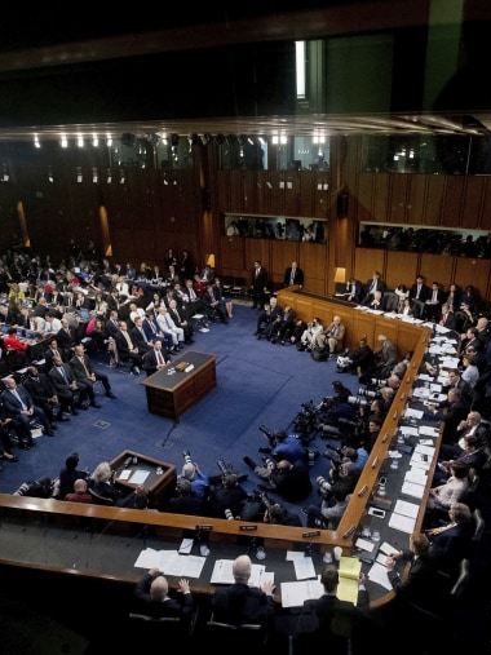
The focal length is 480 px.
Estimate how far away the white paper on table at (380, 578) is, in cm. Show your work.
Opposite edges: (367, 573), (392, 587)
True size ≈ 26.6 cm
Apparent size = √((392 − 367)² + (587 − 573)²) = 29 px
Depth = focal length × true size / apparent size = 480 × 26.6 / 29 = 440.3 cm
